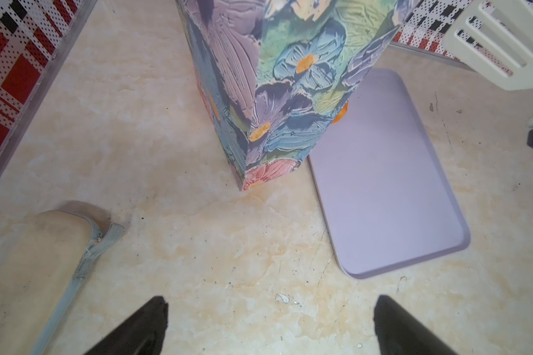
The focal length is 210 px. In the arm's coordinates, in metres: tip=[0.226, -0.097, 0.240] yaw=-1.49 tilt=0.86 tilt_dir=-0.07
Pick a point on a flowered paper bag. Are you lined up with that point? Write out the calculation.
Flowered paper bag: pixel (274, 82)
Spot straight below the gripper: (240, 289)
Offset right in the picture ≈ 0.008 m
Offset up in the picture ≈ 0.142 m
Picture right, in the arm's axes = (cos(yaw), sin(yaw)) = (cos(-1.49), sin(-1.49)) = (0.081, -0.997)
Picture up, in the arm's axes = (-sin(yaw), cos(yaw)) = (0.997, 0.081)
Move = offset right × picture right + offset up × picture up = 0.008 × (0.081, -0.997) + 0.142 × (0.997, 0.081) = (0.142, 0.004) m
Target = tip + move = (0.226, -0.097) + (0.142, 0.004) = (0.368, -0.093) m
Distance to move = √(0.142² + 0.004²) = 0.142 m
Lined up (within 0.02 m)? 0.142 ≥ 0.02, so no
